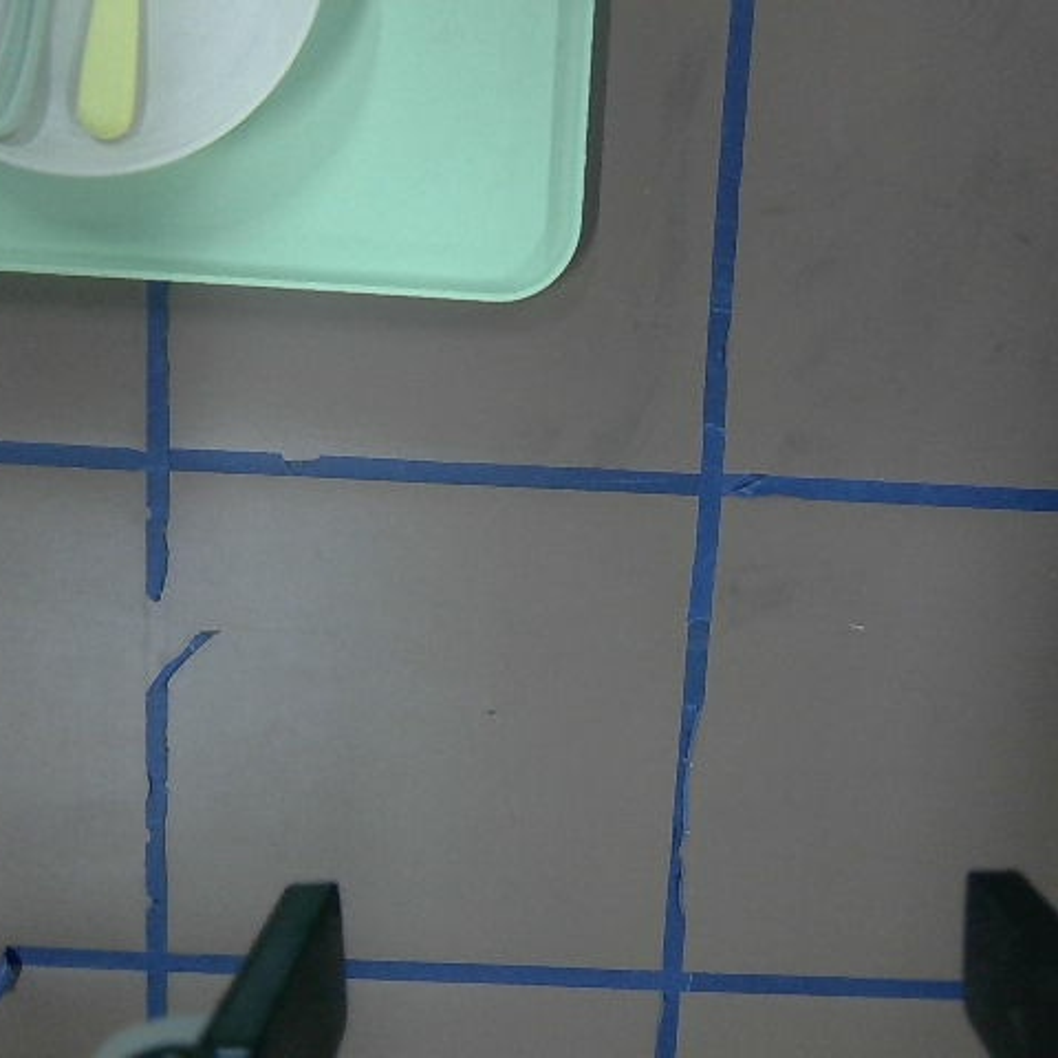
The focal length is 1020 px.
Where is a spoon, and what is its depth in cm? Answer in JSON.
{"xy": [109, 89], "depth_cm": 42.0}
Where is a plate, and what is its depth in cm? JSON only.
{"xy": [217, 54], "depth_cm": 42.2}
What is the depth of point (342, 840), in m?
0.469
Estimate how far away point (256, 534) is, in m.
0.452
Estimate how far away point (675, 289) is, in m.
0.442
